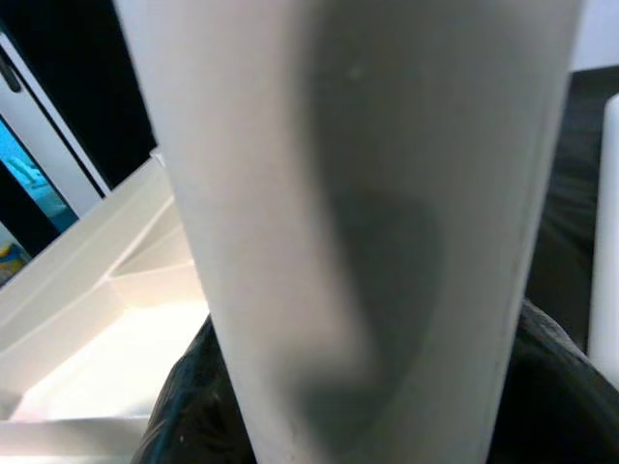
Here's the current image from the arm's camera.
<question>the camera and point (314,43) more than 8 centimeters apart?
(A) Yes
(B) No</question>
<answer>(B) No</answer>
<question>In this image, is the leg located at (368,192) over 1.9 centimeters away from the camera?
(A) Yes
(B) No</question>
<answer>(A) Yes</answer>
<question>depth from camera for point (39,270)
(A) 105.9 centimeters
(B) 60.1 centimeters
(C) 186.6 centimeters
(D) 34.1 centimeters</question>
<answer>(D) 34.1 centimeters</answer>
